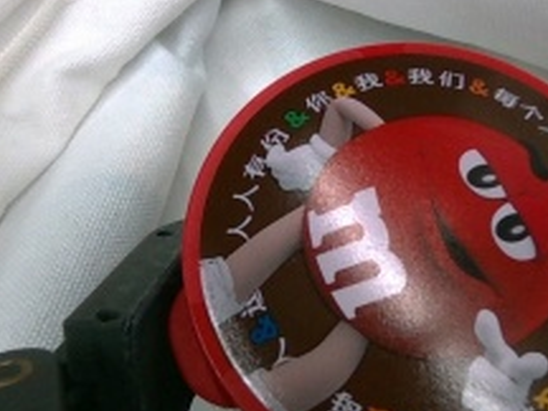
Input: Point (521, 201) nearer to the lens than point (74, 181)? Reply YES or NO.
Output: YES.
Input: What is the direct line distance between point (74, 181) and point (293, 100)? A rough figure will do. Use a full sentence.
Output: As the crow flies, point (74, 181) to point (293, 100) is 3 inches.
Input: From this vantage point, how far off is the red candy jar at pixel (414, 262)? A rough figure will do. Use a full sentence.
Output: From the viewpoint of this photo, the red candy jar at pixel (414, 262) is 2 inches away.
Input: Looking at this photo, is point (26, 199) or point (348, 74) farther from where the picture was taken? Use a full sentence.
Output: Checking point (26, 199) against point (348, 74), the farther from the camera turns out to be point (26, 199).
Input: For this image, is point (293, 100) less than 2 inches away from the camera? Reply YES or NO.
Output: NO.
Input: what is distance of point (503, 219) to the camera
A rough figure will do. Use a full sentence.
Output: From the viewpoint of this photo, point (503, 219) is 2 inches away.
